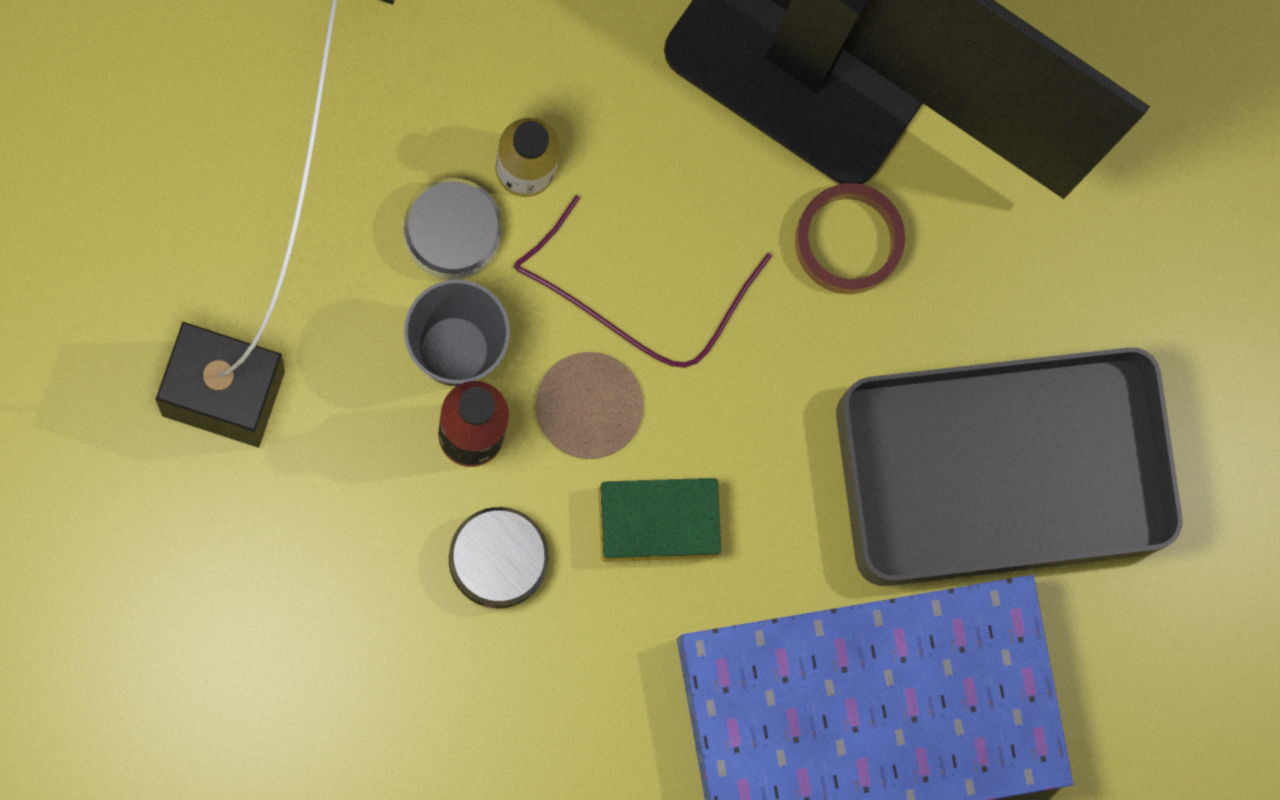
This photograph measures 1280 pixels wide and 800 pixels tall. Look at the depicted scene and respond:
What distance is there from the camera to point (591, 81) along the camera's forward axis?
119.40 inches

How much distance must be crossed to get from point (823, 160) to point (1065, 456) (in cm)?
33.5

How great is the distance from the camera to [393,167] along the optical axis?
3008mm

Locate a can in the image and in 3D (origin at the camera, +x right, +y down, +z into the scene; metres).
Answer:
[452,228], at (-0.162, -0.148, 2.968)

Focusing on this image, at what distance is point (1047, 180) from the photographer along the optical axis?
2.95m

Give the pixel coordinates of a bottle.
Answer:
(527,157)

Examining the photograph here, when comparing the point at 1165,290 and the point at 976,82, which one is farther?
the point at 1165,290

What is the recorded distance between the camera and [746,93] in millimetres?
3032

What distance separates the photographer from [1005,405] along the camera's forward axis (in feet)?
9.89

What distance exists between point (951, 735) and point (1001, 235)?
450 millimetres

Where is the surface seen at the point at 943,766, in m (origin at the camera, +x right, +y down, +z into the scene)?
(0.257, 0.310, 2.914)

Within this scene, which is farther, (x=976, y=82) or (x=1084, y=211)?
(x=1084, y=211)

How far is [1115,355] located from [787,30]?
1.325 feet

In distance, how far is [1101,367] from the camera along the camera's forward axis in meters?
3.03

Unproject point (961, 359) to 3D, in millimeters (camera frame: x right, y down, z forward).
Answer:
(282, -36, 3021)

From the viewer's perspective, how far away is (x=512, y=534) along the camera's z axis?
9.620 feet

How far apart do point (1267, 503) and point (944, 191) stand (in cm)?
39.4

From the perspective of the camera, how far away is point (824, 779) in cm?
290.5
